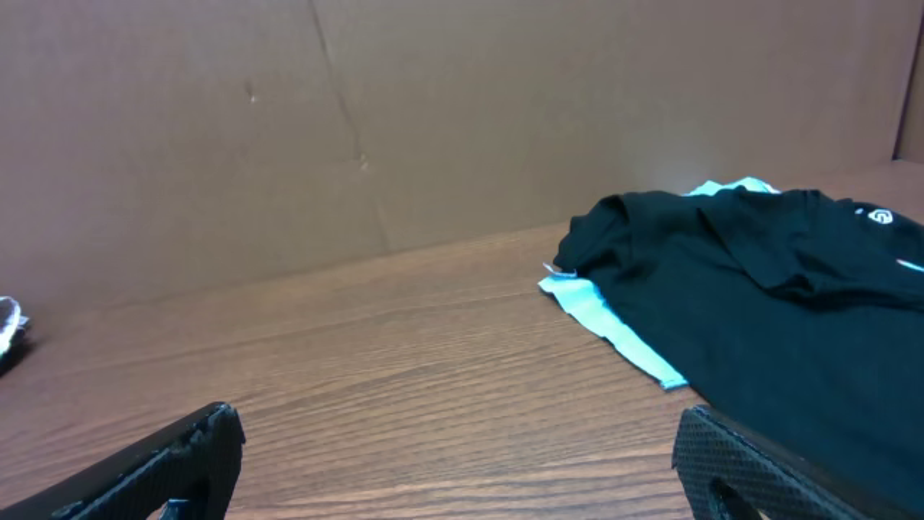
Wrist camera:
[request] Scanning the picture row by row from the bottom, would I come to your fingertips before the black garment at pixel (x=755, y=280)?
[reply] Yes.
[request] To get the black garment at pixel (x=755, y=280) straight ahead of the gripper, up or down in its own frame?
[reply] Move down.
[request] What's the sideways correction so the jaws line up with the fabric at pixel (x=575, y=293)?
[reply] Estimate: 11.0 cm right.
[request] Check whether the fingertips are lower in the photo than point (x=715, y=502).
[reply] No.
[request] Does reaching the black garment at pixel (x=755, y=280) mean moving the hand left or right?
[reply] The black garment at pixel (x=755, y=280)? right.
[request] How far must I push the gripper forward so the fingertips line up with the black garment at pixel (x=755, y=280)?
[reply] 25.9 cm or so.
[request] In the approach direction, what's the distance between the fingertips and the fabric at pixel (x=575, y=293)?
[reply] 32.3 cm or so.
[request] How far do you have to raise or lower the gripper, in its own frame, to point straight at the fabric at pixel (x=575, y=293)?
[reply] Move the gripper 14.6 cm down.
